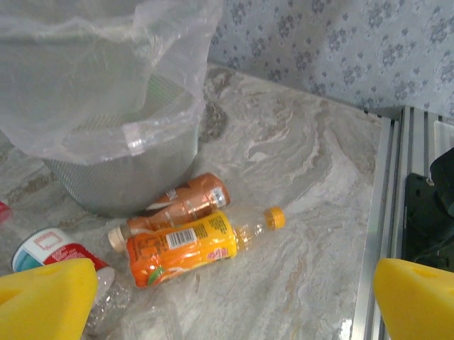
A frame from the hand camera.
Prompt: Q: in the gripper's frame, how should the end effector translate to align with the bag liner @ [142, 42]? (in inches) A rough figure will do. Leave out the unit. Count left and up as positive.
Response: [2, 3]

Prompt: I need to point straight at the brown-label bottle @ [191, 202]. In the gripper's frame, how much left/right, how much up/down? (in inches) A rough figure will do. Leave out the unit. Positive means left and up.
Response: [2, -5]

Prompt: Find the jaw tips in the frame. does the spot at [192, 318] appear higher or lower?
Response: lower

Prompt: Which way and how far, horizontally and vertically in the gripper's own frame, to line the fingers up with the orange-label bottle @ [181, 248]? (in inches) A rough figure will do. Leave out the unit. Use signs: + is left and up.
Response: [2, -6]

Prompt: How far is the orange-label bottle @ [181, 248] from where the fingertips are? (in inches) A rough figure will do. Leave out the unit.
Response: 9

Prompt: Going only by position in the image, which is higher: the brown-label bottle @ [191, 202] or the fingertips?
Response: the brown-label bottle @ [191, 202]

